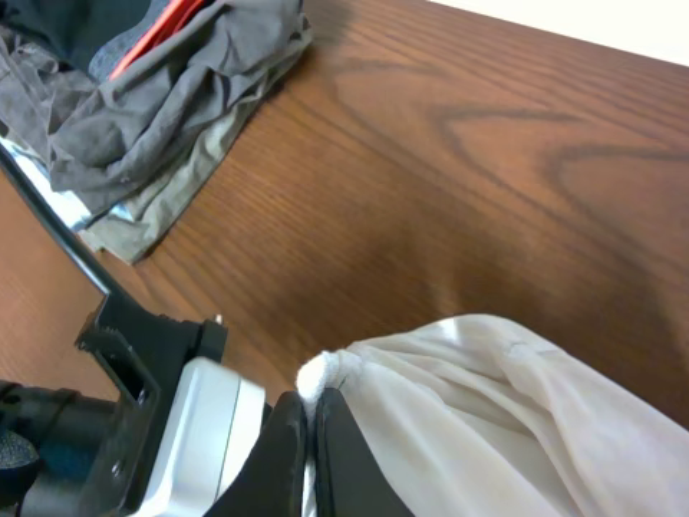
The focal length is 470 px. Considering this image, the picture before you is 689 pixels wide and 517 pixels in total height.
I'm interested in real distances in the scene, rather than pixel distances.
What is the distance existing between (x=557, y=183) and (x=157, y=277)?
1.058ft

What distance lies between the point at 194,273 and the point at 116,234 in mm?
83

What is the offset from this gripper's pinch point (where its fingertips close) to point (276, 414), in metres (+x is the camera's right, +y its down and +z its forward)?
(-0.005, -0.007, -0.014)

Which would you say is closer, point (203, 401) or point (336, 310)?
point (203, 401)

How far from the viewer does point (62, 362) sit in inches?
15.24

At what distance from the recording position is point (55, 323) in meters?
0.403

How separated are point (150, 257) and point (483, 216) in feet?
0.912

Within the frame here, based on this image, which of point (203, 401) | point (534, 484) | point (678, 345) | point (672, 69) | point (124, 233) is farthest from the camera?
point (124, 233)

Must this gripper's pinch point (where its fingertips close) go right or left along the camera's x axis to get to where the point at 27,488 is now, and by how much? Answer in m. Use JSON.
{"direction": "left", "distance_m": 0.104}

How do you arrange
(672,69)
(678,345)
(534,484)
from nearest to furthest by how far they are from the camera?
(534,484), (678,345), (672,69)

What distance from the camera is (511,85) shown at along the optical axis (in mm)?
369

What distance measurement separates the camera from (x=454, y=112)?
37.3 centimetres

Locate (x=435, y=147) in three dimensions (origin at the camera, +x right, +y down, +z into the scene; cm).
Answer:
(7.0, -8.6, 36.7)

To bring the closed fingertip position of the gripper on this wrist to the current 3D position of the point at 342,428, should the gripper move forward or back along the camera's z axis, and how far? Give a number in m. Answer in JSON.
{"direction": "back", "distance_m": 0.019}

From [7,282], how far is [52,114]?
0.192 m

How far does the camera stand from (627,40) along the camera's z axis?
348mm

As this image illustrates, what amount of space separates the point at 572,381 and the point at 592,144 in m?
0.170

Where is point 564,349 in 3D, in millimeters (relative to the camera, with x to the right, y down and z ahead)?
(136, 57, 299)

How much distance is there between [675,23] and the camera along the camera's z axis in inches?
12.60

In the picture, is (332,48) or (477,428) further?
(332,48)

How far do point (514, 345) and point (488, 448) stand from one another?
0.201 feet

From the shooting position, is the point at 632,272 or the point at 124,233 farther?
the point at 124,233

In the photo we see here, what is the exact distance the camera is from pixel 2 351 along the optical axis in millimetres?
408

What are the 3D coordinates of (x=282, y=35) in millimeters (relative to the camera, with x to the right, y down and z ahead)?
(-50, -176, 362)

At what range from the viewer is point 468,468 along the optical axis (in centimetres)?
25.6

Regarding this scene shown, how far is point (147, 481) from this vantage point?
4.77 inches

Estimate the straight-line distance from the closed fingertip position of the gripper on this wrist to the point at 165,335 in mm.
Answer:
61
